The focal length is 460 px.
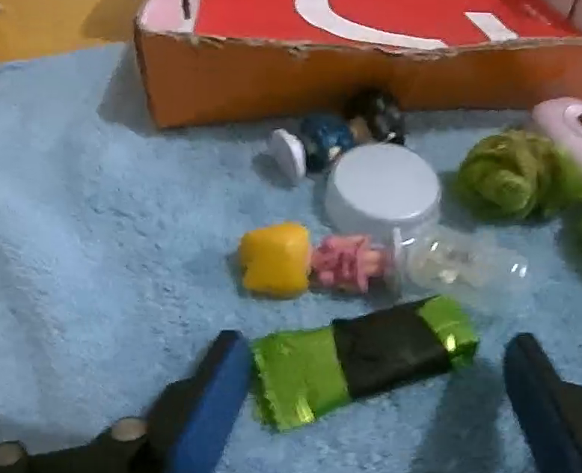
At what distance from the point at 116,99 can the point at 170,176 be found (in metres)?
0.06

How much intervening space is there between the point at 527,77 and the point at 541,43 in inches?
1.09

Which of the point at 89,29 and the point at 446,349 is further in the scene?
the point at 89,29

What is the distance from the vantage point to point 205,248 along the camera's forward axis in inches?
5.77

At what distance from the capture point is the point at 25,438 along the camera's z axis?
10.9 centimetres

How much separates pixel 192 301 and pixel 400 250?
0.207 ft

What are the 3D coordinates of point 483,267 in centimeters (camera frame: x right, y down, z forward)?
(5.4, 0.9, 12.1)

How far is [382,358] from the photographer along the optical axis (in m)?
0.11

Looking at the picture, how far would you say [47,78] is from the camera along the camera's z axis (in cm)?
21.5

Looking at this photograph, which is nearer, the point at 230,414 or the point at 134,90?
the point at 230,414

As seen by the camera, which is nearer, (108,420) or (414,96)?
(108,420)

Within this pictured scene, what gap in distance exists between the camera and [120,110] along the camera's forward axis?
0.629ft

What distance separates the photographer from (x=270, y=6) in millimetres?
256

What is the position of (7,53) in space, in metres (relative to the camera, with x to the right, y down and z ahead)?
(-0.201, -0.119, 0.254)

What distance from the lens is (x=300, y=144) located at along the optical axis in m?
0.16

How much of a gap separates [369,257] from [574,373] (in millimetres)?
73

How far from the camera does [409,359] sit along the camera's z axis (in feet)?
0.36

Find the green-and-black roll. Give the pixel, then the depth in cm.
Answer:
(365,368), 11.1 cm
